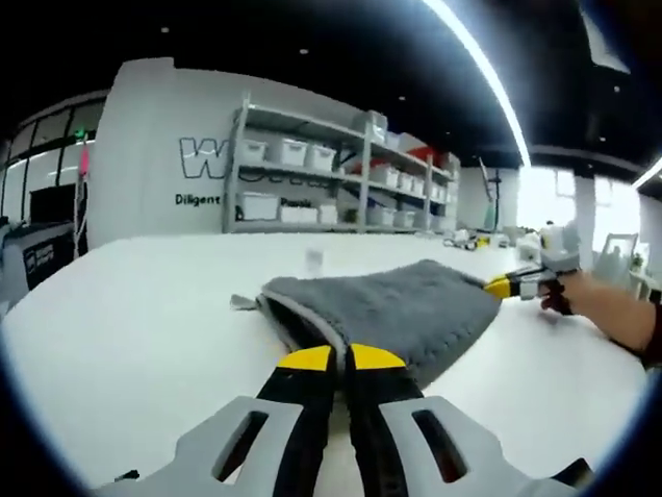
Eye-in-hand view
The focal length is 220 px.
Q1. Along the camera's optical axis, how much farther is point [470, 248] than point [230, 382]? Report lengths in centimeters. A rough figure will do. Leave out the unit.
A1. 79

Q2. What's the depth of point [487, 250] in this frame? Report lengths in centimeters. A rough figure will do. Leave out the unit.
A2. 97

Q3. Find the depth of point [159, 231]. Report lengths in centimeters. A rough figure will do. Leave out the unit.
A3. 184

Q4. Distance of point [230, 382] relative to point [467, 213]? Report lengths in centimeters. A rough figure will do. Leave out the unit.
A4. 626

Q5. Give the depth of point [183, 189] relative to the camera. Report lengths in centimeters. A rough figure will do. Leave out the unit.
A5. 193

